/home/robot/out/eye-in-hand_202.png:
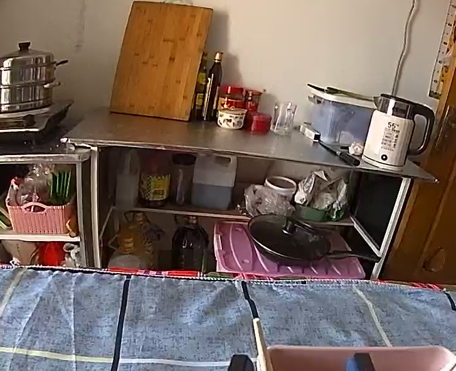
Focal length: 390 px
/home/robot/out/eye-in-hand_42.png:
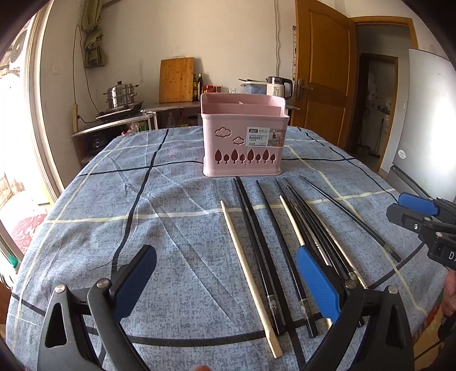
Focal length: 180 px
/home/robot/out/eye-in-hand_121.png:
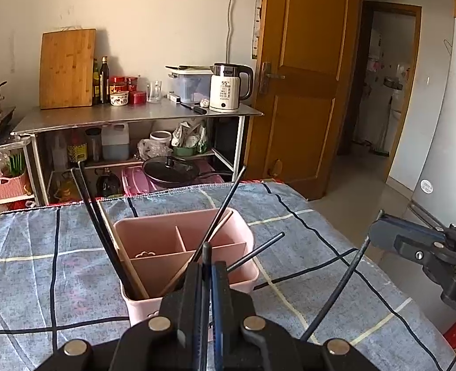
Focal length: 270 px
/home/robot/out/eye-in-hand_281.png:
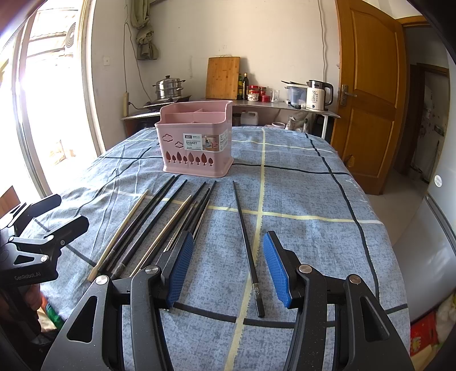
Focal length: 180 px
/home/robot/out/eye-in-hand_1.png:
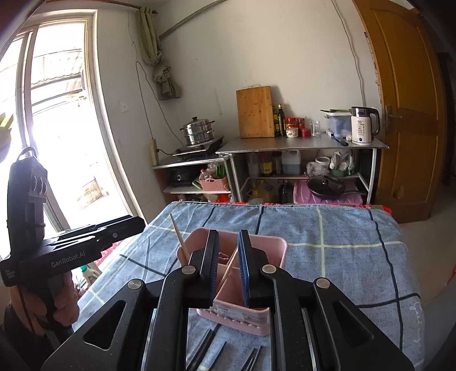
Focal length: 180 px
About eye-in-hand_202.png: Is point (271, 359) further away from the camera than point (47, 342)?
no
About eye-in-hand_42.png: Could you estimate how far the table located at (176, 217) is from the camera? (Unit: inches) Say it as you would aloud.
nine inches
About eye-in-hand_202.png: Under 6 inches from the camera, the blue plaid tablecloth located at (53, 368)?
no
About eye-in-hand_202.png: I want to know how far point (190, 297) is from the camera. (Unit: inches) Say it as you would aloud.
nineteen inches
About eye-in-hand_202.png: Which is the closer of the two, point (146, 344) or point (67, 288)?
point (146, 344)
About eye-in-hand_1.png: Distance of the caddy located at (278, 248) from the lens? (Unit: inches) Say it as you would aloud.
nine inches
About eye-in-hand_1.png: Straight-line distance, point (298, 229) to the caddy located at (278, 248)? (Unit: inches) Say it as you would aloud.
nine inches
